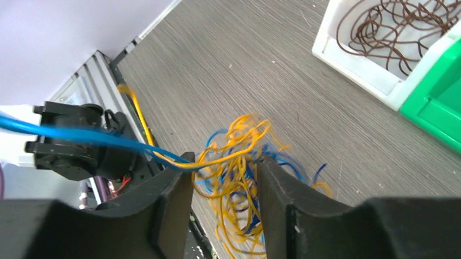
- Is it more than 50 cm in a straight line from the gripper's fingertips to the glossy green plastic bin seen at (443,106)?
= No
- Tell me if the gripper is on the right or left side of the white plastic bin seen at (385,82) as shown in the photo.
= left
- do the fingertips overshoot the white plastic bin seen at (385,82) when the gripper goes 20 cm forward?
= Yes
